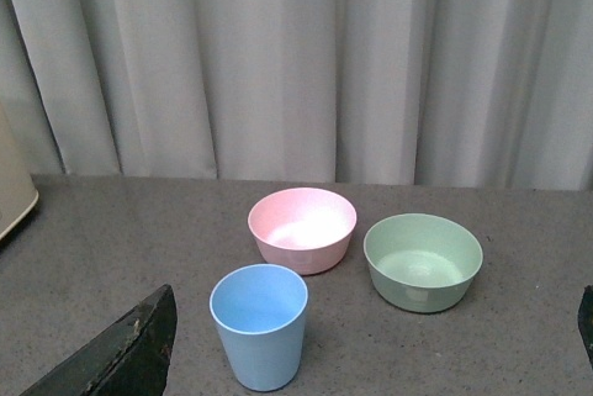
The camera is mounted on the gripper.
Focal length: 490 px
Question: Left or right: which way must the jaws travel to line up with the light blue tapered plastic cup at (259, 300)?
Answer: Left.

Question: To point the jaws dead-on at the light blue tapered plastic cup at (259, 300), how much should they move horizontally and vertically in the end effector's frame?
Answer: Left 68 mm, down 229 mm.

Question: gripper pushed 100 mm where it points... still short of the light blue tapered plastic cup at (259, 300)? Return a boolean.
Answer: True

